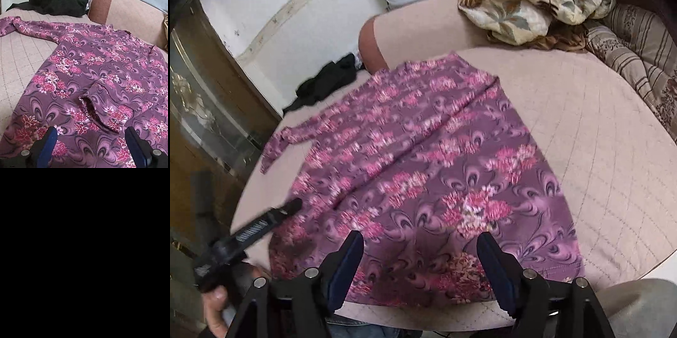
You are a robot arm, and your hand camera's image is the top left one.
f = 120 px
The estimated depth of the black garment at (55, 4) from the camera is 450 mm.
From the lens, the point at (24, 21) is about 364 mm away.
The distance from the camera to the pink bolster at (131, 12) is 505 mm.
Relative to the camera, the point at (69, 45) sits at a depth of 296 mm.
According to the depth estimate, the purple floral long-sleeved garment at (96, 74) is 258 mm from the camera.
